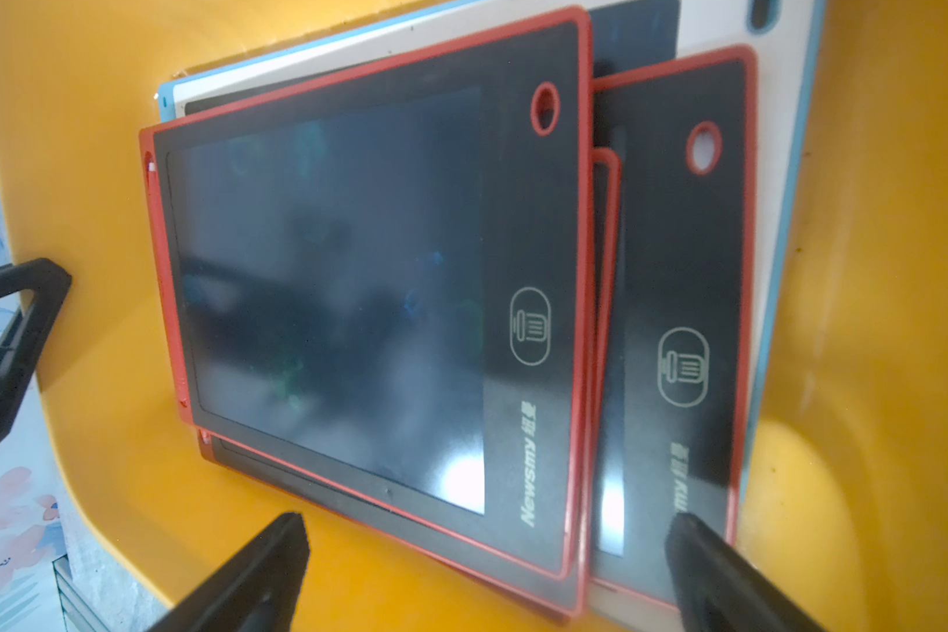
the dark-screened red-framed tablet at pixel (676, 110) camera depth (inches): 4
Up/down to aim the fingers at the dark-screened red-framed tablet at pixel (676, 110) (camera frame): up
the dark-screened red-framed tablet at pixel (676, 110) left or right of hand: right
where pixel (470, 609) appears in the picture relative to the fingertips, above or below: below
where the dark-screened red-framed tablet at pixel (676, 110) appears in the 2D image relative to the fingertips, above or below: above
